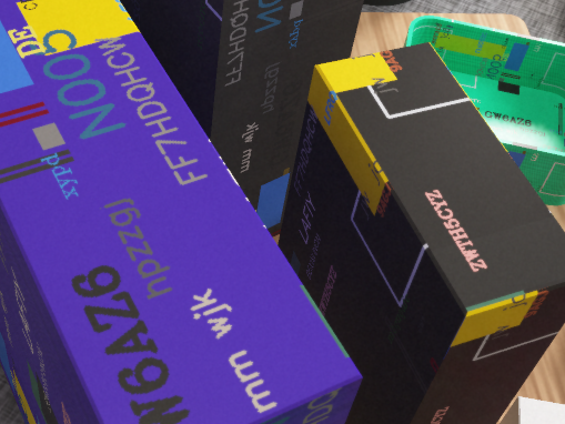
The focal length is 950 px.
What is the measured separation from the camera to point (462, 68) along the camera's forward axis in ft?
1.71

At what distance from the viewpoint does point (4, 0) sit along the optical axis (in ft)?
0.89

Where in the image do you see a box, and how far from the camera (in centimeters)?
[422, 261], 24.5 centimeters

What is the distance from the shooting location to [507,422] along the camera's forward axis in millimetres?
378

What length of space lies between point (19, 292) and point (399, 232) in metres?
0.10

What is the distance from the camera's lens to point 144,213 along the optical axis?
23.1cm

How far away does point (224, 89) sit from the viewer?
1.105ft

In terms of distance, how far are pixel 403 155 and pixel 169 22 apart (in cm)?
12.3

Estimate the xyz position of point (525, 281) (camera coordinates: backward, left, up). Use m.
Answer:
(-0.239, -0.061, -0.017)

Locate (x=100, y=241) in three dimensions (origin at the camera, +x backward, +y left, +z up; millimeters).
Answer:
(-224, 43, -7)

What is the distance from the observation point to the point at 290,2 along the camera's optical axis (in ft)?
1.06

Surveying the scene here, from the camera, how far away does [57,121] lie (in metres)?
0.25

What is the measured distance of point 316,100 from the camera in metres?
0.28
